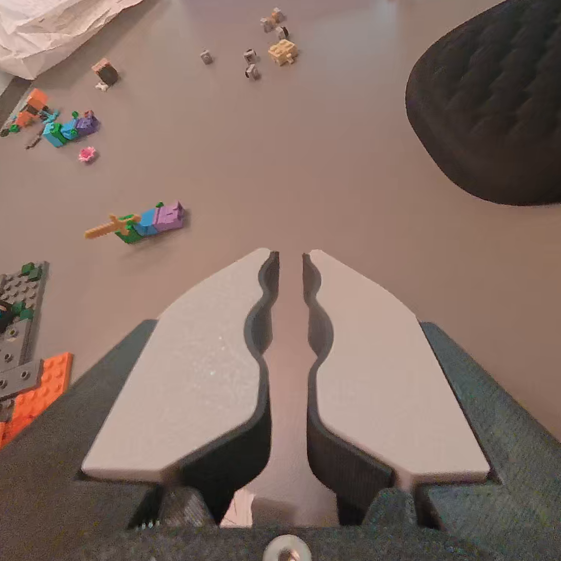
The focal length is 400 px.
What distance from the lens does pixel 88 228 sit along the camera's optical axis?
29.1 centimetres

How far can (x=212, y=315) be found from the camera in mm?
96

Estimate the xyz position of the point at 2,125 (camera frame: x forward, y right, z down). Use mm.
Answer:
(440, -294, -164)

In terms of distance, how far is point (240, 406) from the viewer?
0.07m

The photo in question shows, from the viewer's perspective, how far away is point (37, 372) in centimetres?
22.9

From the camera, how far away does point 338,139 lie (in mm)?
241

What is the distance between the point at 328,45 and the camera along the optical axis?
29.1cm

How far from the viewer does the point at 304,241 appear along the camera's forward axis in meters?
0.21

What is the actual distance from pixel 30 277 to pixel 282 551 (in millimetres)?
283

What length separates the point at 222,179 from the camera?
0.859 feet

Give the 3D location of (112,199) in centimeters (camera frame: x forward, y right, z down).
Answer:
(29.7, -12.2, -5.8)

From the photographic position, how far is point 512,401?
7.4 centimetres

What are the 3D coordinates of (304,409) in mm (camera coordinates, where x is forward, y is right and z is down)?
(169, 10, 54)
